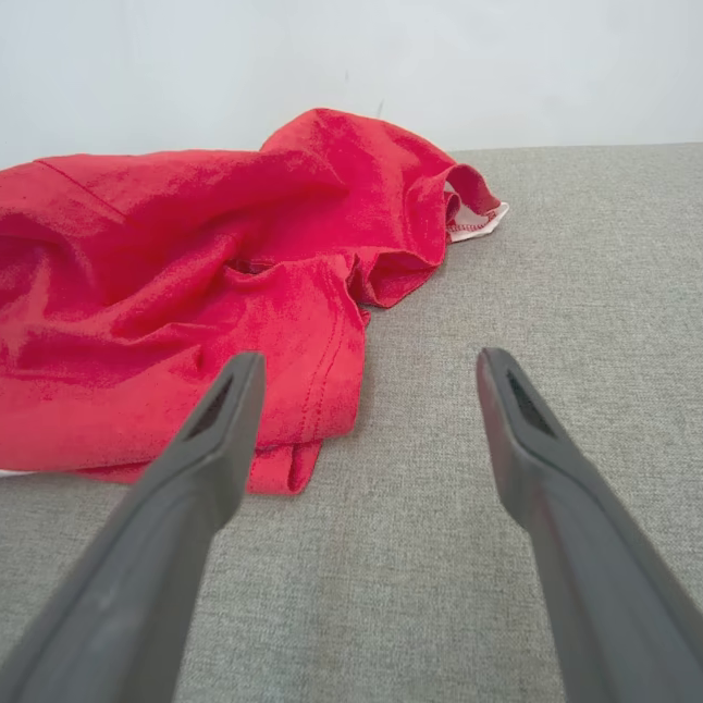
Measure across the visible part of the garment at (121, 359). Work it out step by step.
Real size ≈ 13.5 cm
Edge pixels: (118, 479), (128, 155)
Size in pixels = √((128 - 118)² + (479 - 155)²) = 324 px
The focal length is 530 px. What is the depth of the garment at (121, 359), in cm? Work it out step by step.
Distance from the camera = focal length · real size / size in pixels = 530 · 13.5 / 324 = 22.1 cm
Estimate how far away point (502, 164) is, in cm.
38.6
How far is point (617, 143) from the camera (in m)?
0.566
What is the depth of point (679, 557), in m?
0.157
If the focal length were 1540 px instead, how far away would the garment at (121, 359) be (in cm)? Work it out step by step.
Distance from the camera = focal length · real size / size in pixels = 1540 · 13.5 / 324 = 64.2 cm
